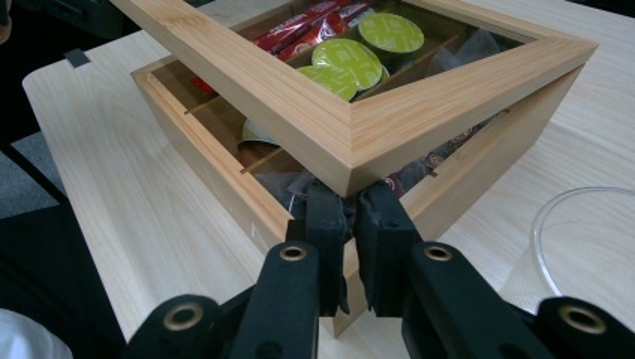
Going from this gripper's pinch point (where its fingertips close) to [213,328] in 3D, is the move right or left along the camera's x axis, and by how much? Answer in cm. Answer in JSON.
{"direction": "left", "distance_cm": 2.7}

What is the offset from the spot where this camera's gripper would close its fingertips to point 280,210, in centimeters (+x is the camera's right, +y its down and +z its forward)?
(-2.6, 0.8, 4.4)

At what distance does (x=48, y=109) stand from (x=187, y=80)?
0.672 feet

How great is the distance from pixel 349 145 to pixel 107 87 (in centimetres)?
38.8

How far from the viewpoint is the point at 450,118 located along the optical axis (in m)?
0.111

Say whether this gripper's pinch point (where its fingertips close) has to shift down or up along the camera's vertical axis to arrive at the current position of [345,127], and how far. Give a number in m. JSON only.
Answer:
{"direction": "up", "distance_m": 0.022}

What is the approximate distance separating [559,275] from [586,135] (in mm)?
189

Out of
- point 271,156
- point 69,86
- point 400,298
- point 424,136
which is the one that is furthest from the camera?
point 69,86

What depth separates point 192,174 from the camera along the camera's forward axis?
0.907 feet

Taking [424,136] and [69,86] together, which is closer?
[424,136]

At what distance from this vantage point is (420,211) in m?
0.151

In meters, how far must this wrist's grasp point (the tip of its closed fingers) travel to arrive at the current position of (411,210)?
0.053

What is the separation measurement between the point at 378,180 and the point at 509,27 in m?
0.206

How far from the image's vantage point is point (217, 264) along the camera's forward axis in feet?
0.731

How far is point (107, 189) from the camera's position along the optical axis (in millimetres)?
272

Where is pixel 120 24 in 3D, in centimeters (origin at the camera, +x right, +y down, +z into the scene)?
(-13.0, -10.2, 21.3)

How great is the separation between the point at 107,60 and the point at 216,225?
12.29 inches

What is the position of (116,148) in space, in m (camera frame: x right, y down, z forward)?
(-0.188, -0.028, 0.303)

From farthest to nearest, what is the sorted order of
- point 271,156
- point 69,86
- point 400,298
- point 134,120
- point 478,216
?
point 69,86, point 134,120, point 478,216, point 271,156, point 400,298

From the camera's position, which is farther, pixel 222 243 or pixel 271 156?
pixel 222 243

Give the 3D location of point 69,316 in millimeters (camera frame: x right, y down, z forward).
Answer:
(-211, 118, 276)

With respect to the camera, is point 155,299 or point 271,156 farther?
point 155,299

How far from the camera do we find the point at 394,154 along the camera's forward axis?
93mm

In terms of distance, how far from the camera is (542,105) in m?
0.203

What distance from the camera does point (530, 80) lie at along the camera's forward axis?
166 mm

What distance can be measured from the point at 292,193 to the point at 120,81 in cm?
31.3

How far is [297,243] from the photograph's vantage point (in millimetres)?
73
